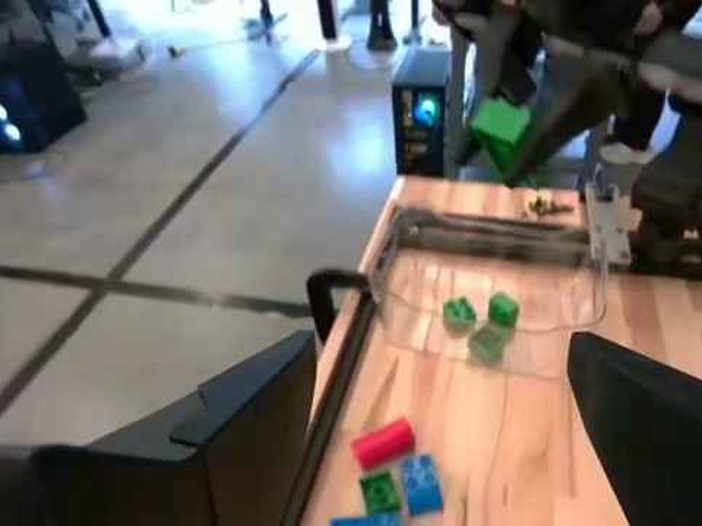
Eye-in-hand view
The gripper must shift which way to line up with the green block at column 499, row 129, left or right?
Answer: Right.
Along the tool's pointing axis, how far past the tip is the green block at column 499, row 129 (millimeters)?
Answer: 182 mm.
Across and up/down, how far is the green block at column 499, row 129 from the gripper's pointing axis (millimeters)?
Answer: Right by 45 mm, up by 38 mm.
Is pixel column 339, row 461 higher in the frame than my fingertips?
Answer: No.
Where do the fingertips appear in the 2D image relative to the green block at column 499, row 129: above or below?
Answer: Below.
